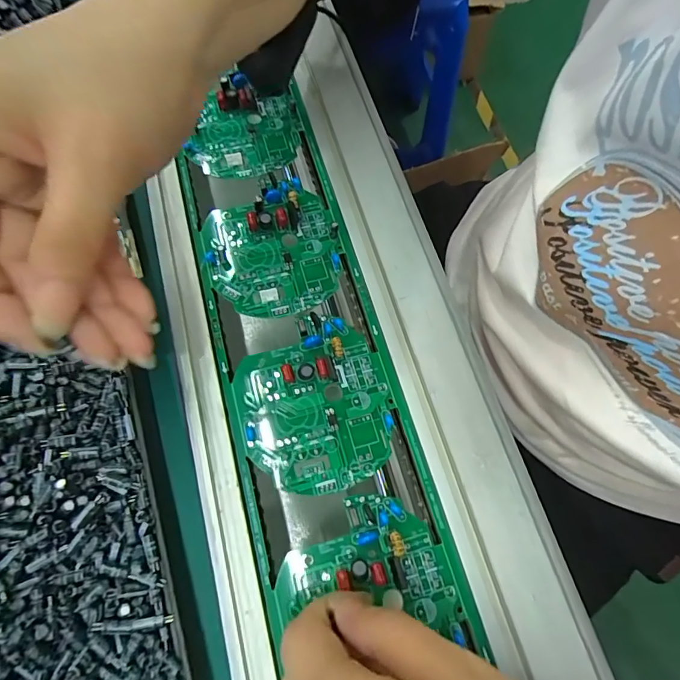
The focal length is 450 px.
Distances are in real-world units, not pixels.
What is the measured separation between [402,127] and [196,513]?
4.393 feet

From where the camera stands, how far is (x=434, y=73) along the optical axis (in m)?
0.910

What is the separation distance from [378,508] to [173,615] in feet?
0.335

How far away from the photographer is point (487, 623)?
0.206m

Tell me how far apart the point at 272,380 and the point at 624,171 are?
213mm

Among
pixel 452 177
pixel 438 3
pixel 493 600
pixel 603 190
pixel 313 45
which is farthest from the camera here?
pixel 452 177

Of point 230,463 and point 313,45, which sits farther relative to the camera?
point 313,45

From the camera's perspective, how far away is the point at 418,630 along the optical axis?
0.162 meters

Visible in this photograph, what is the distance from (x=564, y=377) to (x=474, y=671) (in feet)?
0.597

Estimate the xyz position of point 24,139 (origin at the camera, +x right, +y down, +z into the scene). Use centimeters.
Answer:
(-9.8, -6.2, 13.8)

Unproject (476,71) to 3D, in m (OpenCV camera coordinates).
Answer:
(0.408, -0.804, 1.336)

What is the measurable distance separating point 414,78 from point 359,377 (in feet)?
4.059

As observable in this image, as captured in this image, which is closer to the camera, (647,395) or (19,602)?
(19,602)

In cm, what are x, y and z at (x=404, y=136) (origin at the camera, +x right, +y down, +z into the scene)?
(19.5, -61.5, 134.8)

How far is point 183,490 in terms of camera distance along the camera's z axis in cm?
21.7

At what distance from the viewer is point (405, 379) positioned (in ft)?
0.826

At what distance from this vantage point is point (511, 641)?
0.202 m

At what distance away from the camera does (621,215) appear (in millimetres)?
222

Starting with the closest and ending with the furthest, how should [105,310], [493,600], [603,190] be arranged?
[105,310] < [493,600] < [603,190]

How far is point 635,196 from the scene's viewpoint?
0.721 ft

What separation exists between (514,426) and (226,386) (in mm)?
238

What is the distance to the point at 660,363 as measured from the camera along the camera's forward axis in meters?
0.204

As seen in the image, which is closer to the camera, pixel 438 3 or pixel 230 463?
pixel 230 463
